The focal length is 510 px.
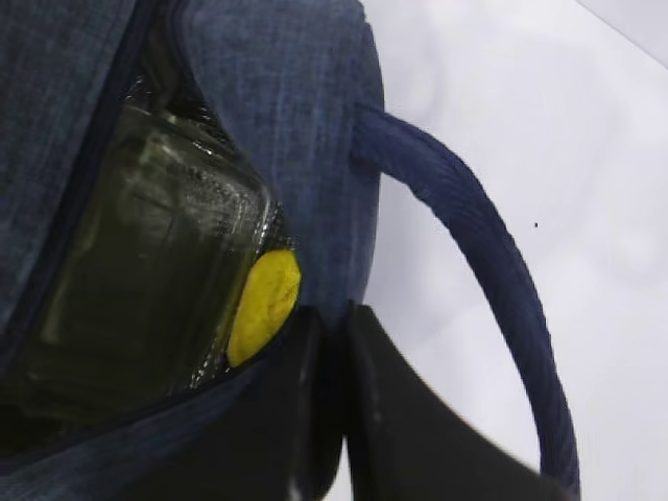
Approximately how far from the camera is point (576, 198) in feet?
1.24

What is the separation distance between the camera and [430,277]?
34.9cm

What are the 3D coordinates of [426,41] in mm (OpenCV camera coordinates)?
(63, -133, 360)

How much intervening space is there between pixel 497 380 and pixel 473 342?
31 millimetres

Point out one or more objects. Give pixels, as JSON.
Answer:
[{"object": "lemon", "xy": [263, 303]}]

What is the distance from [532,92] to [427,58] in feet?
0.28

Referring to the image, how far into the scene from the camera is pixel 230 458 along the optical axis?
0.06 metres

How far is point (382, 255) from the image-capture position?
34.2 centimetres

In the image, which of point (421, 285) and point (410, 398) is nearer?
point (410, 398)

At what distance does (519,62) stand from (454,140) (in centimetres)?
7.9

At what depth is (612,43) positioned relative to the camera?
394 millimetres

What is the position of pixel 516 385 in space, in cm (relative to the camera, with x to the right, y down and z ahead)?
(12.5, 10.7, 35.8)

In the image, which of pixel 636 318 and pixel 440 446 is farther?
pixel 636 318

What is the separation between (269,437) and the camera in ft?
0.23

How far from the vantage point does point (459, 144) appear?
360mm

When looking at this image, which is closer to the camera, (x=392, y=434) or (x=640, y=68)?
(x=392, y=434)

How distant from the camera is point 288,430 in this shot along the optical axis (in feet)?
0.23

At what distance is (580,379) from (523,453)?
0.07 metres
